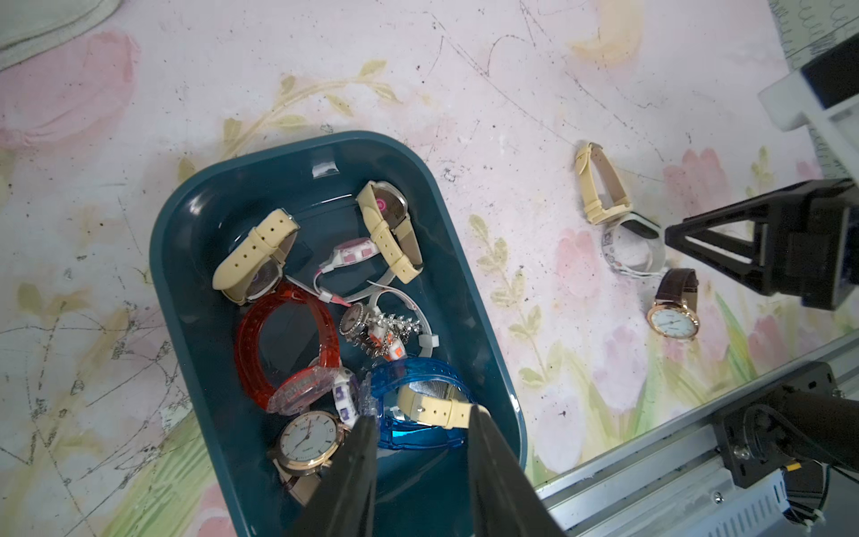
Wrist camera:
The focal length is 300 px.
Operator: From the wrist camera's view, which side of the cream-strapped watch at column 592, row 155 faces toward the gripper: right or left?
Robot: Left
Operator: To bring the cream-strapped watch and the gripper together by moving only the cream-strapped watch, which way should it go in the camera view: left or right?
Robot: Left
Operator: A puck slides from the dark teal tray at column 231, row 194 horizontally toward the right border of the image. Will it go over the image's central vertical line?
Robot: Yes
